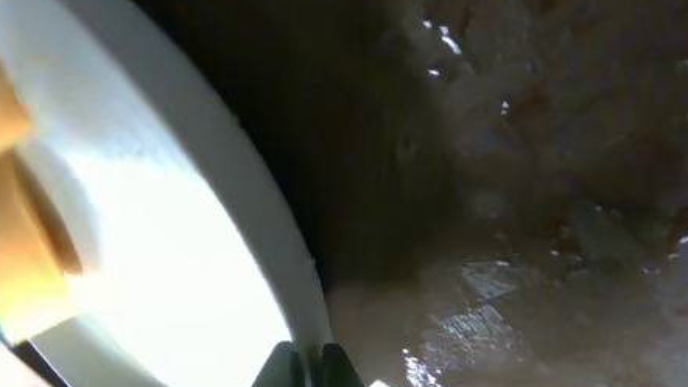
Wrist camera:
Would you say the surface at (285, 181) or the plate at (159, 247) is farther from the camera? plate at (159, 247)
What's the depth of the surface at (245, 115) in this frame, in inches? 3.9
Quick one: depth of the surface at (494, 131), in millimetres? 73
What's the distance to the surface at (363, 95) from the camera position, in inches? 3.2
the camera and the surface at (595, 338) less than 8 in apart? yes
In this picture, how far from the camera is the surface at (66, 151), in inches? 5.9
